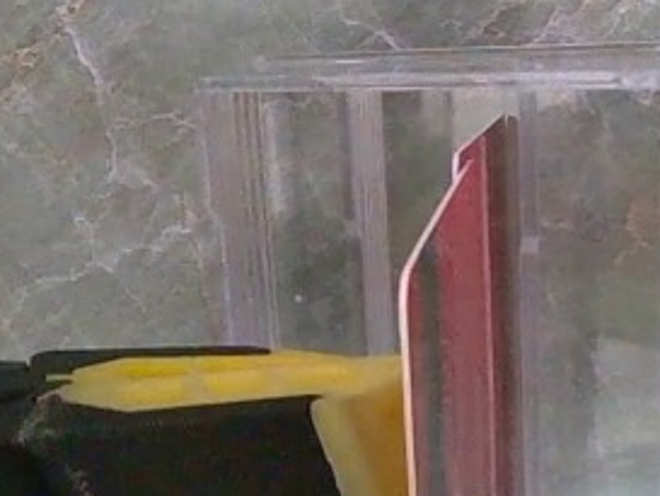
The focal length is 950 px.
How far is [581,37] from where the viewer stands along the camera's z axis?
18.1 cm

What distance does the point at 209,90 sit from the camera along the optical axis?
22.6 cm

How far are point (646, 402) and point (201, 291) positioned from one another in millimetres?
111

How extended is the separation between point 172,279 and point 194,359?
0.09 meters

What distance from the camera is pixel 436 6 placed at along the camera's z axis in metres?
0.19

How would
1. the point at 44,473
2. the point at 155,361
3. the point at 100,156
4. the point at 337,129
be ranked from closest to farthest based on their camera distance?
the point at 44,473, the point at 155,361, the point at 337,129, the point at 100,156

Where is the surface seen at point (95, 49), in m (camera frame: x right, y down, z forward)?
(-0.058, -0.050, 0.240)

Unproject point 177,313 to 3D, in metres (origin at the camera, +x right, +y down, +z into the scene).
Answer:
(-0.038, 0.016, 0.246)

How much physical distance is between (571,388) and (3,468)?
0.398 feet

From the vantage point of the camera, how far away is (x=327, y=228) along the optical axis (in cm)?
21.8

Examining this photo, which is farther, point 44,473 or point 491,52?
point 491,52

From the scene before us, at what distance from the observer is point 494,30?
0.19 m

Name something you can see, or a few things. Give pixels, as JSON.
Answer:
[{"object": "red card", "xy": [450, 342]}]

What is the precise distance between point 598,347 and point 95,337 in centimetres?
13.6

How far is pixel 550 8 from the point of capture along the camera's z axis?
0.18 meters

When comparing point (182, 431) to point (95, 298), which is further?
point (95, 298)

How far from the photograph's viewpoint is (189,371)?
0.15 metres

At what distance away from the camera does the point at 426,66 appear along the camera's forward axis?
0.649 ft
